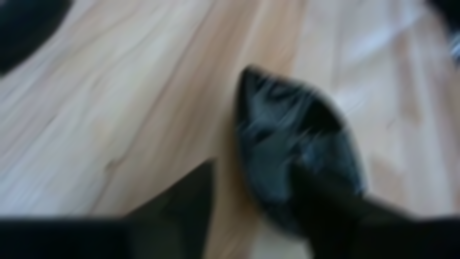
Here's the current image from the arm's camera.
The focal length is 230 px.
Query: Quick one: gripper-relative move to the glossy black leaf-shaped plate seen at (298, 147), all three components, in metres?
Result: right: 0.027, up: 0.003 and forward: 0.024
